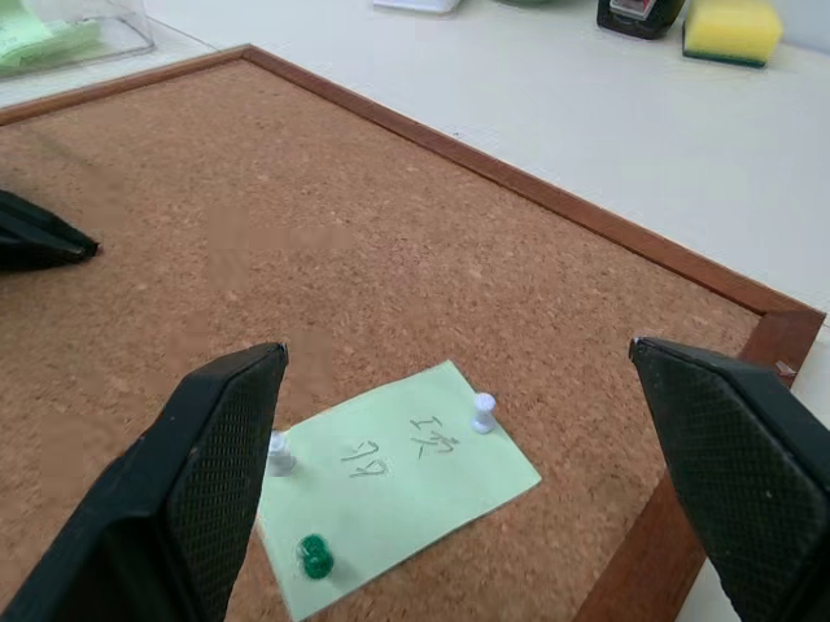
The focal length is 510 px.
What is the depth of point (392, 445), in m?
0.152
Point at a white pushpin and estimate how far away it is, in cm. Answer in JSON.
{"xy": [485, 402], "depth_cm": 15.3}
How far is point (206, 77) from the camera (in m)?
0.339
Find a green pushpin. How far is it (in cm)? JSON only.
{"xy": [315, 556], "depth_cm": 12.1}
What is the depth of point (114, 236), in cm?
21.7
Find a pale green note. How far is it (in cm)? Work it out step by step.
Location: (393, 472)
Opposite edges: (264, 542), (470, 424)
Apparent span = sqrt((470 - 264)^2 + (542 - 424)^2) = 237 px
Real span ≈ 6.8 cm
Distance = focal length * real span / apparent span = 510 * 6.8 / 237 = 14.6 cm
